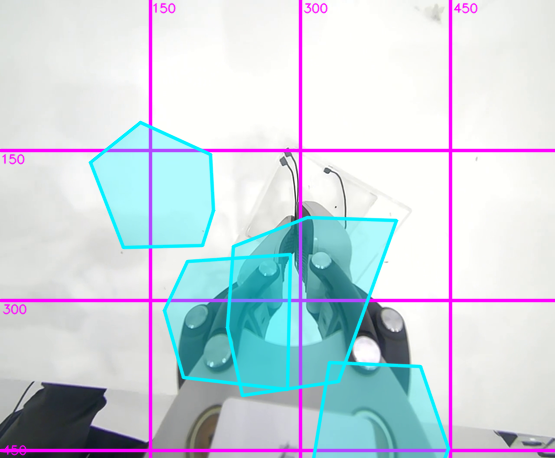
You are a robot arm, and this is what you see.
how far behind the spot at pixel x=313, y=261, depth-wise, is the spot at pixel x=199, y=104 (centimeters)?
approx. 6.4 centimeters
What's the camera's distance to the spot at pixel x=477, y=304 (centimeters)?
approx. 19.9 centimeters
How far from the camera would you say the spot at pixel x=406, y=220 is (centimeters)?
approx. 16.8 centimeters
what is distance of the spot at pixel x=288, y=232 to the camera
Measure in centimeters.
approx. 10.4 centimeters
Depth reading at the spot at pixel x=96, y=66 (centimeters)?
approx. 12.9 centimeters
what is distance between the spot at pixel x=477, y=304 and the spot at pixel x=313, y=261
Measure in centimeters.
approx. 23.2 centimeters
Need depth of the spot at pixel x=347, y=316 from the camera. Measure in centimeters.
approx. 6.1 centimeters
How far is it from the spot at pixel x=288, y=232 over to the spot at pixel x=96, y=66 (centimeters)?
approx. 17.1 centimeters
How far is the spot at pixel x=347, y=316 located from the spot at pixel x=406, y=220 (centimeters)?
approx. 13.8 centimeters
